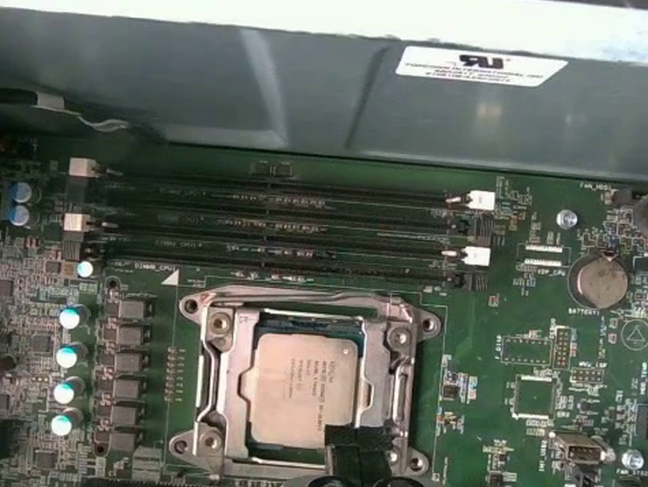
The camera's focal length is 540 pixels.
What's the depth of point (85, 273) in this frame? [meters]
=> 0.208 m
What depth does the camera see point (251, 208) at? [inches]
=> 8.5 in
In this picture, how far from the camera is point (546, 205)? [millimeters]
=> 219 mm
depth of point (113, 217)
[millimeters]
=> 212 mm
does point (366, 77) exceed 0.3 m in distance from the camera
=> Nope
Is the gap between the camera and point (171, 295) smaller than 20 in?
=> Yep
